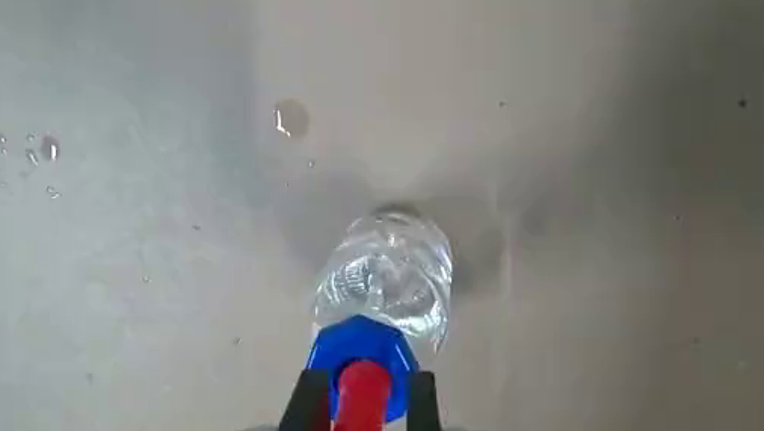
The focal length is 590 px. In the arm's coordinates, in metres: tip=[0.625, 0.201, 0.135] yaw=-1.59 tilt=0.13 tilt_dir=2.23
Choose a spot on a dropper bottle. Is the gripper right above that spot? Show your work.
Dropper bottle: pixel (378, 275)
Spot straight below the gripper: (370, 399)
Offset right in the picture ~ -0.007 m
Offset up in the picture ~ 0.013 m
Picture right, in the arm's axes = (cos(yaw), sin(yaw)) = (cos(-1.59), sin(-1.59)) = (-0.019, -1.000)
Picture up, in the arm's axes = (-sin(yaw), cos(yaw)) = (1.000, -0.019)
Move = offset right * picture right + offset up * picture up = -0.007 * (-0.019, -1.000) + 0.013 * (1.000, -0.019) = (0.013, 0.007) m
Target = tip + move = (0.625, 0.201) + (0.013, 0.007) = (0.638, 0.208) m
Length of the move = sqrt(0.013**2 + 0.007**2) = 0.015 m
Lined up (within 0.02 m)? 0.015 < 0.02, so yes
